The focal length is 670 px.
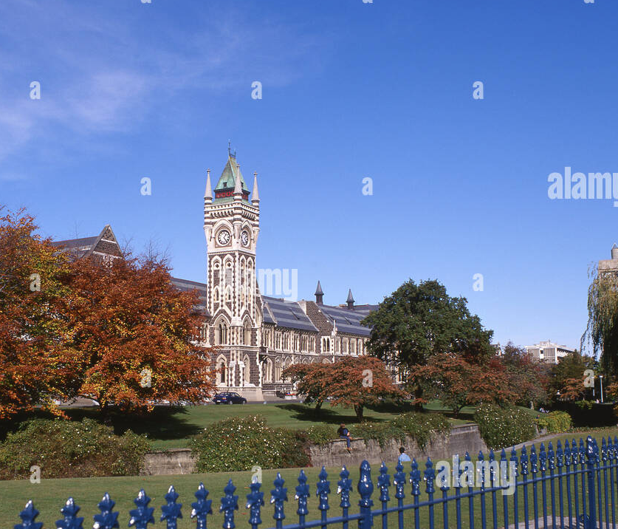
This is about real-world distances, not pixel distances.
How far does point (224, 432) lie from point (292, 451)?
300 cm

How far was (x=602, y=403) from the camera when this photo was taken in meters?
77.8

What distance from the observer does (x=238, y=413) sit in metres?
50.1

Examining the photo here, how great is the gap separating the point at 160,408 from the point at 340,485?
154ft

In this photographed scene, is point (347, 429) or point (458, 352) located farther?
point (458, 352)

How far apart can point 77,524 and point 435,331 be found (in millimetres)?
55960

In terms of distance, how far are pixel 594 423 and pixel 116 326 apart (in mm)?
39267

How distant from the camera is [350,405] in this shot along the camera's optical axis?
4510 cm

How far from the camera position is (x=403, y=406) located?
2682 inches

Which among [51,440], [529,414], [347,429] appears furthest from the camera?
[529,414]

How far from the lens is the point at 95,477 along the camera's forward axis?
60.6 ft

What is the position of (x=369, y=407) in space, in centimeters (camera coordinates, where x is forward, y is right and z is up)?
(6194, 559, -1330)

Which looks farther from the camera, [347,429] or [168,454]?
[347,429]

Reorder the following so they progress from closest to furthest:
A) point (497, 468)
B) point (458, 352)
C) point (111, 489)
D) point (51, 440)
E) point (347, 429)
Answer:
point (497, 468) → point (111, 489) → point (51, 440) → point (347, 429) → point (458, 352)

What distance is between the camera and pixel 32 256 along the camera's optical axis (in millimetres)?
26896

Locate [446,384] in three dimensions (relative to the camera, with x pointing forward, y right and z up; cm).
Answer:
(5113, 1035, -914)

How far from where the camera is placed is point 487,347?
59.2 m

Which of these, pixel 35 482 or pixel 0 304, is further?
pixel 0 304

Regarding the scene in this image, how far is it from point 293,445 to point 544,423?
2390cm

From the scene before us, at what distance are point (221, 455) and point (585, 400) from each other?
211 ft

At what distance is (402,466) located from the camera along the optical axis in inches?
186

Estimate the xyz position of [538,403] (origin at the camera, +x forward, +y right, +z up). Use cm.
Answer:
(7968, 2677, -1640)

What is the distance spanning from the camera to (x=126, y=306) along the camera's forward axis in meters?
29.4
